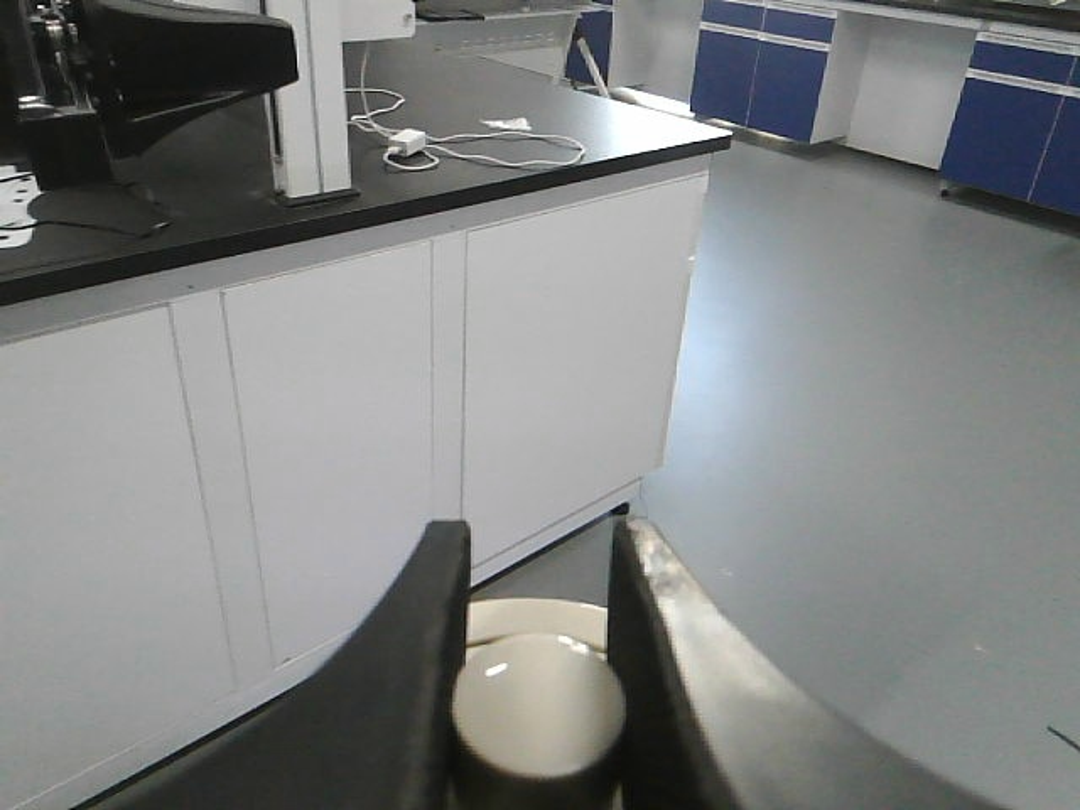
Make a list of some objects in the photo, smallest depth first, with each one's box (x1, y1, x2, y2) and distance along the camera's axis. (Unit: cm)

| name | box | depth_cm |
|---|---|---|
| white cabinet | [0, 309, 233, 807] | 110.2 |
| white cabinet | [224, 243, 432, 665] | 116.5 |
| white power adapter | [388, 128, 427, 157] | 133.5 |
| white cabinet | [462, 177, 705, 562] | 136.4 |
| white cable | [346, 44, 587, 172] | 150.9 |
| blue cabinet | [1031, 98, 1080, 214] | 339.7 |
| blue cabinet | [940, 78, 1061, 199] | 350.3 |

